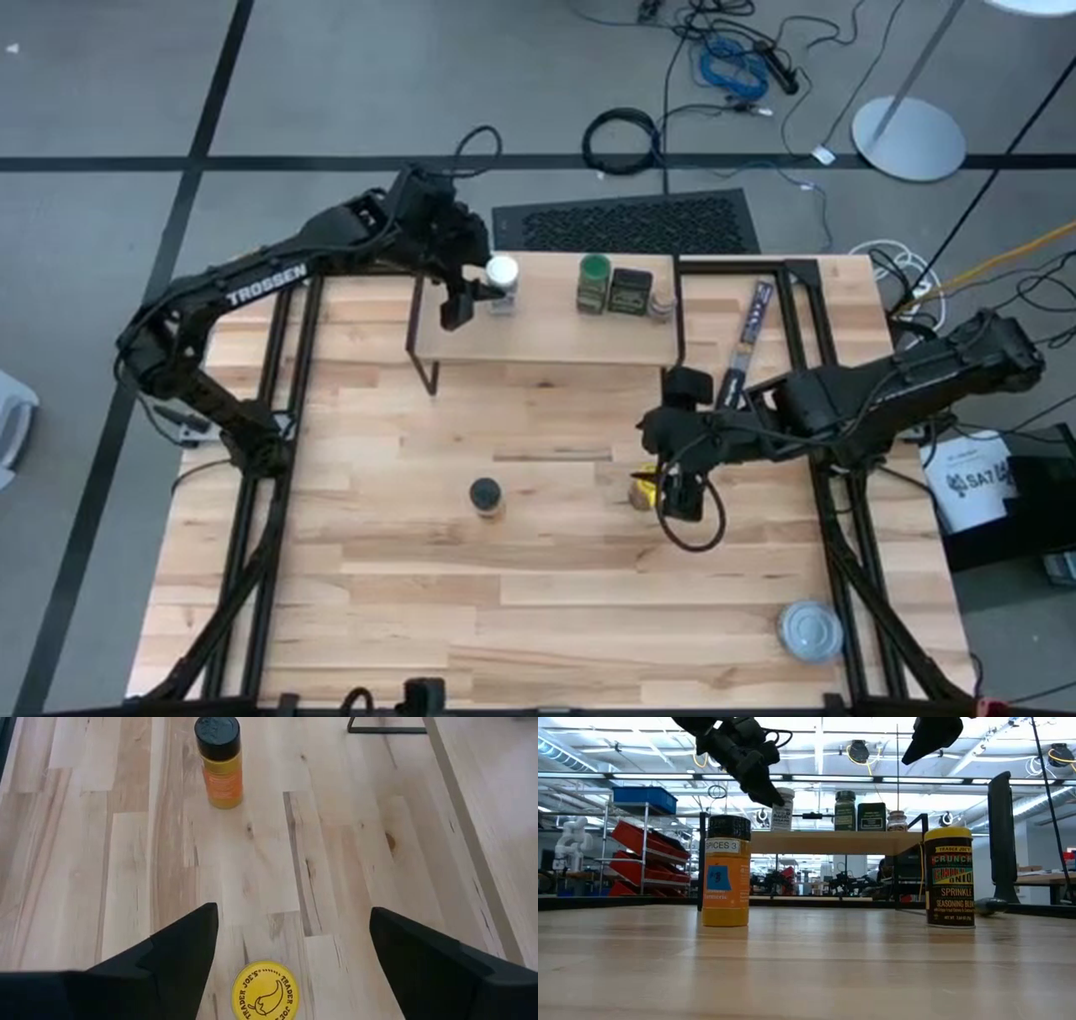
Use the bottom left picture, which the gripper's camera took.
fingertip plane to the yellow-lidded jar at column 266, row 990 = 54 mm
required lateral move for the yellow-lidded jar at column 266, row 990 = Left
